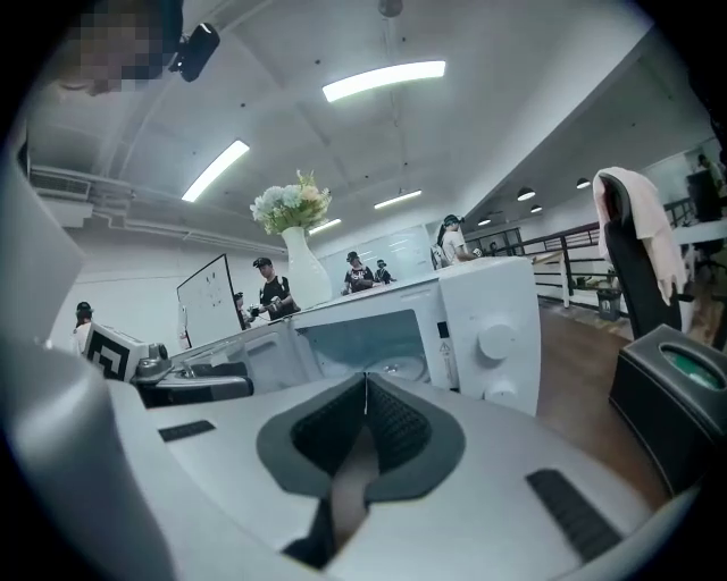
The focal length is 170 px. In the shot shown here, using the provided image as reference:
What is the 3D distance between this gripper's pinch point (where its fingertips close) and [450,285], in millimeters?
127

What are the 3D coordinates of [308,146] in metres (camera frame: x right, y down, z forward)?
(-1.099, -2.712, 2.592)

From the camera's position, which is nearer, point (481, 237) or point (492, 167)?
point (492, 167)

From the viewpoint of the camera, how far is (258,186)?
10.203 ft

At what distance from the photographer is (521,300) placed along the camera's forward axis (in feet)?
0.434

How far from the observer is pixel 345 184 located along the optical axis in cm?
414.2

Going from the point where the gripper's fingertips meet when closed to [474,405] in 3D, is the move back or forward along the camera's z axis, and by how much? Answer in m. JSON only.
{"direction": "back", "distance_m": 0.044}

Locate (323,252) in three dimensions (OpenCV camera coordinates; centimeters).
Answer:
(-139.7, -121.6, 535.3)

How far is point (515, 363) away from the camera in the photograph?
0.141 m

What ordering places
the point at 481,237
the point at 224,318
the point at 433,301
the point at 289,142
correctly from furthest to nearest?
1. the point at 481,237
2. the point at 289,142
3. the point at 224,318
4. the point at 433,301

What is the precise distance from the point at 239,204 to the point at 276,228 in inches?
180.26

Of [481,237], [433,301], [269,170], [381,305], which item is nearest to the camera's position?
[433,301]

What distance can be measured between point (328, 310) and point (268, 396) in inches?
9.21

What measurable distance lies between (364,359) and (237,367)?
39.1 centimetres

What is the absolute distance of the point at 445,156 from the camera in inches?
138.29

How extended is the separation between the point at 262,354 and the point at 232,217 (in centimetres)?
489.4

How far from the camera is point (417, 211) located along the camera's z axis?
4741mm

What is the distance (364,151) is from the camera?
310.4 centimetres

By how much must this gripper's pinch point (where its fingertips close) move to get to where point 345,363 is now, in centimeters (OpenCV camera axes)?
(-5.6, 17.1, 38.9)

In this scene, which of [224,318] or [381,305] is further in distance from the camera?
[224,318]

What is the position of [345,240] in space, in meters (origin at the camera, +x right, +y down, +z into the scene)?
(-0.652, -1.584, 5.251)

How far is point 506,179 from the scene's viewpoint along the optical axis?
230.9cm

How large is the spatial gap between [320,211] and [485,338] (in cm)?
43.8

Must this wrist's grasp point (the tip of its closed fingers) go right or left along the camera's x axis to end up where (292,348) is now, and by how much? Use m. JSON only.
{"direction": "left", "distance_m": 0.164}

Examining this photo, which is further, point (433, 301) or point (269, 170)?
point (269, 170)

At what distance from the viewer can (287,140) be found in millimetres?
2271

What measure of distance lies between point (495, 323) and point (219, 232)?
15.891 ft
